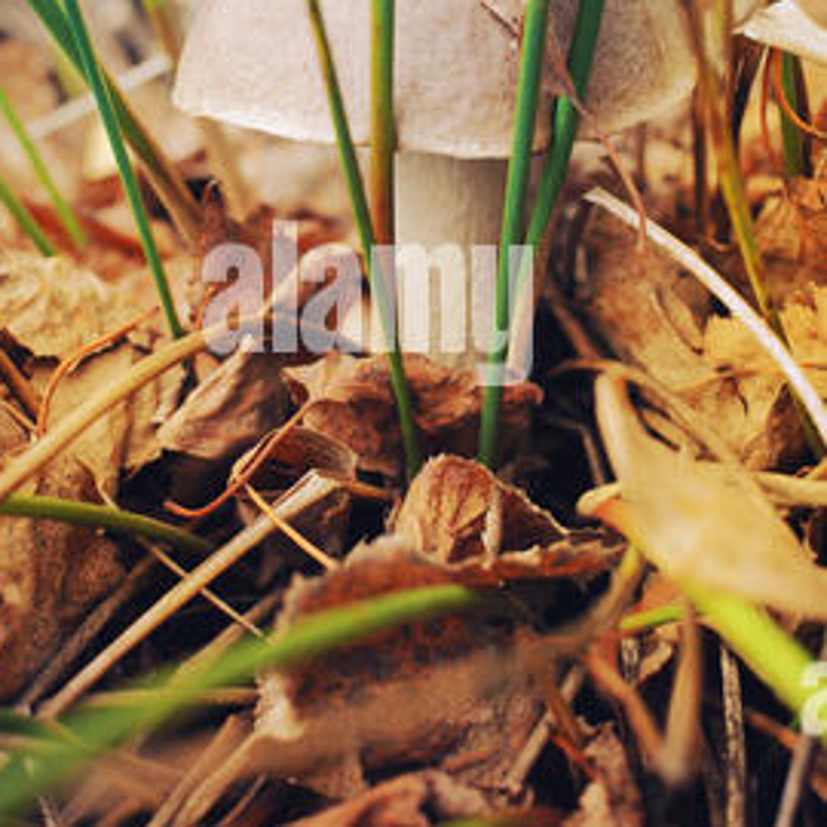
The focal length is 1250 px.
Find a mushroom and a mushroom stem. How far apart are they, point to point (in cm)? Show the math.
Mushroom: pixel (433, 41), depth ≈ 13.7 cm
Mushroom stem: pixel (451, 255), depth ≈ 16.9 cm
Offset across the image ≈ 2.2 cm
Depth offset = 16.9 - 13.7 = 3.2 cm
Straight-line distance = √(offset across the image² + depth offset²) = √(2.2² + 3.2²) = 3.9 cm
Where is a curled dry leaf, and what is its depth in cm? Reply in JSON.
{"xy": [402, 684], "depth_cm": 12.7}
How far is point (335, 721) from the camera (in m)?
0.122
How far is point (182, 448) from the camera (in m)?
0.152
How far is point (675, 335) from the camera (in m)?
0.164
